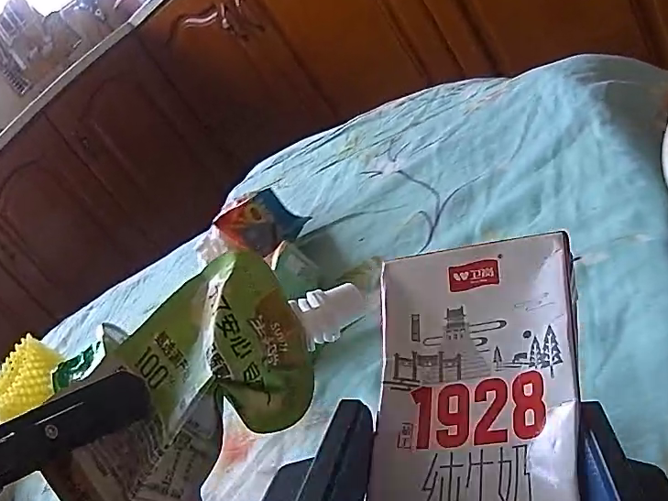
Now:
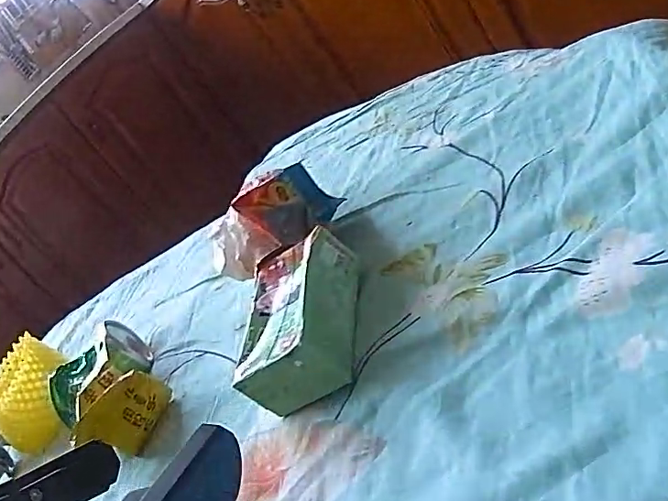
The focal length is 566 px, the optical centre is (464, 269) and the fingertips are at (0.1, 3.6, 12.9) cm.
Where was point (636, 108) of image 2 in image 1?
[552, 139]
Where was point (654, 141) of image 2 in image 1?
[561, 168]
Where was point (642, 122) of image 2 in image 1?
[555, 152]
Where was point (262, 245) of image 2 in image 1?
[239, 257]
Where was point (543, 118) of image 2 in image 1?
[478, 148]
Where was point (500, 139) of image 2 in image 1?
[441, 166]
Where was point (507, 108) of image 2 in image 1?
[450, 138]
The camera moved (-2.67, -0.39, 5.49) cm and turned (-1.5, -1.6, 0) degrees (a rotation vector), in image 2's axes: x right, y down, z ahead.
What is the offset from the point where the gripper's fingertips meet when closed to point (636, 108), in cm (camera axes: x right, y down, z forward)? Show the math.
Match in image 1: (552, 139)
Lens distortion: too large to triangulate
Estimated depth ~ 27.5 cm
Right of the camera ~ 8.9 cm
Down from the camera ~ -8.3 cm
Offset = (right, down, depth) - fingertips = (8.9, -8.3, 27.5) - (0.1, 3.6, 12.9) = (8.8, -11.9, 14.6) cm
Between the fingers? no
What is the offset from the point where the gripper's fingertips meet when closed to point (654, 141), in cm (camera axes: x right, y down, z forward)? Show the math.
Match in image 1: (561, 168)
Lens distortion: too large to triangulate
Estimated depth ~ 25.2 cm
Right of the camera ~ 9.0 cm
Down from the camera ~ -6.0 cm
Offset = (right, down, depth) - fingertips = (9.0, -6.0, 25.2) - (0.1, 3.6, 12.9) = (8.9, -9.6, 12.3) cm
Between the fingers? no
